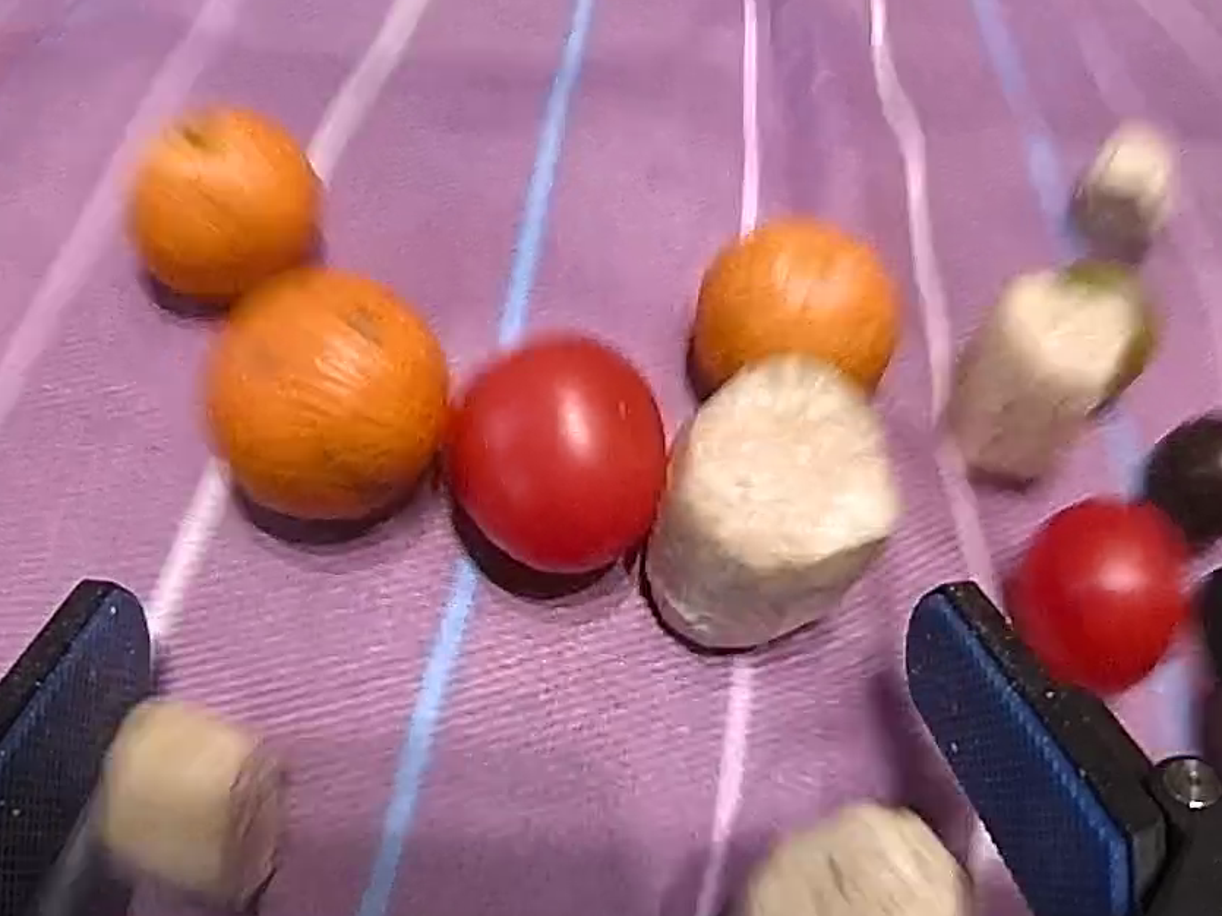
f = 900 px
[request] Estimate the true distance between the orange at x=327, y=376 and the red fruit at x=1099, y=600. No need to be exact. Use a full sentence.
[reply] Between the orange at x=327, y=376 and the red fruit at x=1099, y=600, the distance is 4 in.
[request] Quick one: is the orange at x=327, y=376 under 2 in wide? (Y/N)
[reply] Y
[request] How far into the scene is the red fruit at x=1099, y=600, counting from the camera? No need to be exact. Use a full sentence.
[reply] The red fruit at x=1099, y=600 lies at roughly 4 in from the camera.
